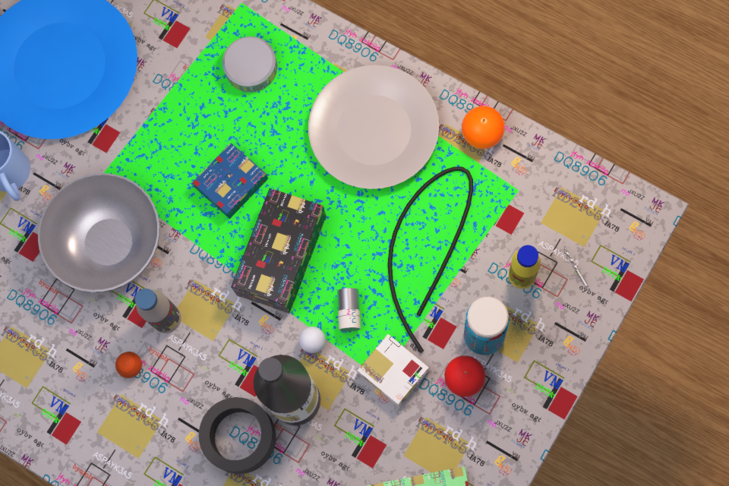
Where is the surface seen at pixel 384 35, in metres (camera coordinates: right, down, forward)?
(0.045, -0.464, 2.858)

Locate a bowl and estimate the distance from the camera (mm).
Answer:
(99, 232), 2002 mm

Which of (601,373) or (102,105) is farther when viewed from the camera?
(601,373)

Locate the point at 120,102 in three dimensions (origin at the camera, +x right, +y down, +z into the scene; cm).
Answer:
(-39.0, -22.4, 204.4)

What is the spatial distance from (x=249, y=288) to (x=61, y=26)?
0.565 meters

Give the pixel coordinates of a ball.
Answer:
(312, 339)

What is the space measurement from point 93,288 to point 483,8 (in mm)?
1288

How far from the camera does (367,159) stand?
2.008m

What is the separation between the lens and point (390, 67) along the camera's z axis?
2.025 m

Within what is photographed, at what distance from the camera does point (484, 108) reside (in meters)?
1.966

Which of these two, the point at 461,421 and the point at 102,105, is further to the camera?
the point at 102,105

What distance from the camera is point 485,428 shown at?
189.6 centimetres

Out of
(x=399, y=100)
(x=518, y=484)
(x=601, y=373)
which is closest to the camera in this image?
(x=518, y=484)

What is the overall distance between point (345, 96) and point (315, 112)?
0.183 ft

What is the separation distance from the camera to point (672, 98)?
278.3 cm

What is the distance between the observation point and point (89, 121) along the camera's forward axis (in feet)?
6.692

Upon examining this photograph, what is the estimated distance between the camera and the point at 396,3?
2876 mm

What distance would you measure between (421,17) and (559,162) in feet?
3.164

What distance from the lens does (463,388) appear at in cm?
186.4
